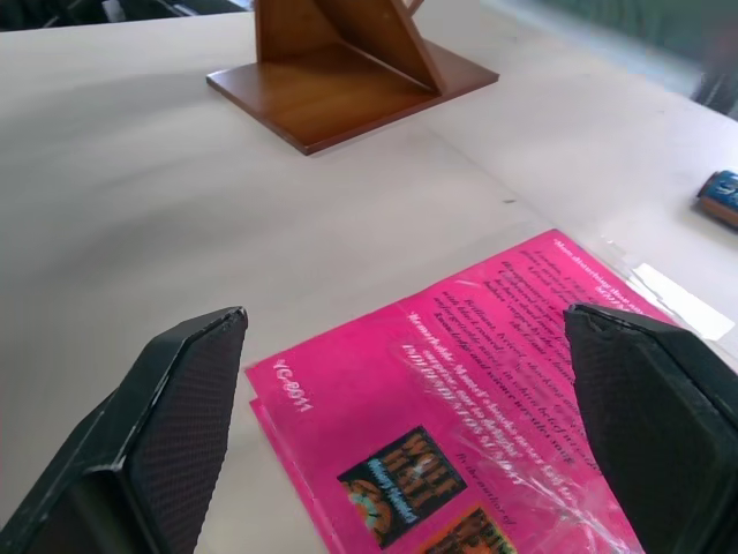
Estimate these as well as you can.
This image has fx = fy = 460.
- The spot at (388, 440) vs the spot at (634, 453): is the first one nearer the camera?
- no
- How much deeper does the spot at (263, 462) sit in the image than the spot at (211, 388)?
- 10.6 cm behind.
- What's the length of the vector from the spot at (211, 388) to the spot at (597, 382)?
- Roughly 7.2 cm in a straight line.
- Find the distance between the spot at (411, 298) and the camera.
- 25.8 cm or so.
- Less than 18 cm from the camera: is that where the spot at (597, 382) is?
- yes
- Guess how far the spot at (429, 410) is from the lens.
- Looks like 21.1 cm.
